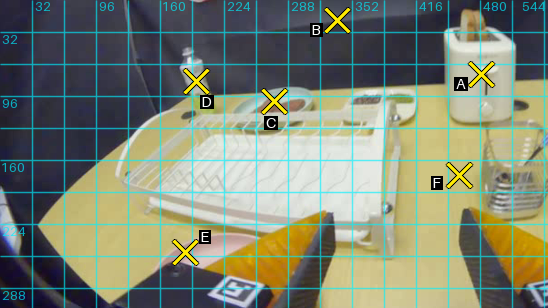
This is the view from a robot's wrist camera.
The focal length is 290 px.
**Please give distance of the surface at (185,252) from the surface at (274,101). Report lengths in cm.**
Approx. 54.8cm

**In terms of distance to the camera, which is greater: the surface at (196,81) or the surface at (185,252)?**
The surface at (196,81)

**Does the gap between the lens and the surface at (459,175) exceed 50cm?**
No

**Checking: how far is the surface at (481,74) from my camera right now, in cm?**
Approx. 37.8cm

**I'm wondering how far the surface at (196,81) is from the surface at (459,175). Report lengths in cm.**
Approx. 65.0cm

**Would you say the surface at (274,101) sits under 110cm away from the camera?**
Yes

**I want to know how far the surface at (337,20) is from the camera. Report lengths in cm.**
Approx. 74.9cm

